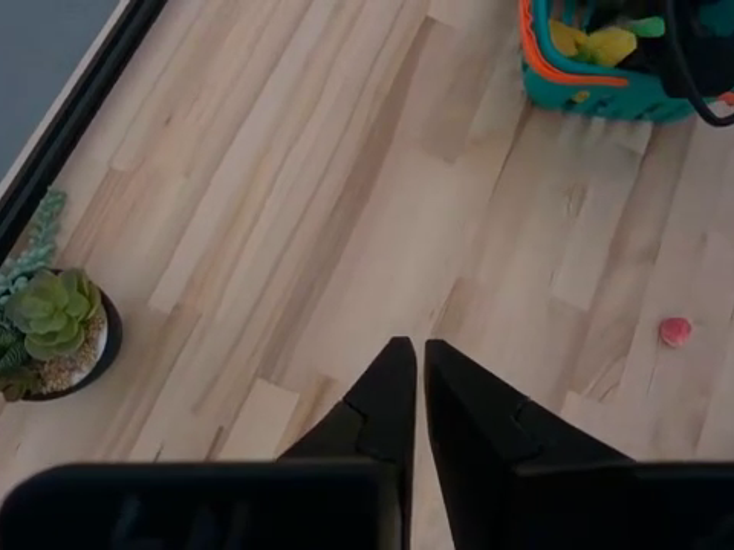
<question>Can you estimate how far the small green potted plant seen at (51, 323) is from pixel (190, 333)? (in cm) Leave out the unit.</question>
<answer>11.2</answer>
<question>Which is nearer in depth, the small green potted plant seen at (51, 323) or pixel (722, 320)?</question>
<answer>small green potted plant seen at (51, 323)</answer>
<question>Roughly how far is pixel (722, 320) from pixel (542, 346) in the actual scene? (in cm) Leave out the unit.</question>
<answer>20.0</answer>
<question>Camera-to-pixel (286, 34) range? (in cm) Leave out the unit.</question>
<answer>52.2</answer>
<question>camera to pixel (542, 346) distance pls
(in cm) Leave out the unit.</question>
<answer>47.6</answer>
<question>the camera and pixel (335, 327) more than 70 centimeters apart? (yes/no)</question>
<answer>no</answer>
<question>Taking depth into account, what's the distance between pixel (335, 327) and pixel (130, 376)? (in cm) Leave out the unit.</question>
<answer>18.5</answer>
